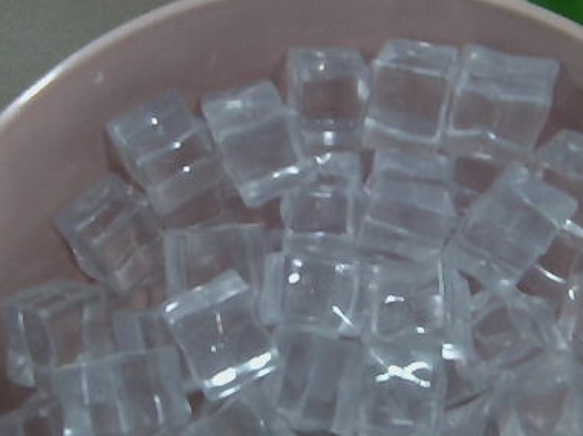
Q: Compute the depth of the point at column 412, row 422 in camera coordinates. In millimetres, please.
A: 175 millimetres from the camera.
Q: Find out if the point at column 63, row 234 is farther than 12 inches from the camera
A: no
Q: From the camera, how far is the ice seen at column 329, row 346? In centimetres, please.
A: 18 centimetres.
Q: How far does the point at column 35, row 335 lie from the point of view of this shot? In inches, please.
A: 7 inches from the camera.
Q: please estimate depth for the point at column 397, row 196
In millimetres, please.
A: It's roughly 187 millimetres from the lens.
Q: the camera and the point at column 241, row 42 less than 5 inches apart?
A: no
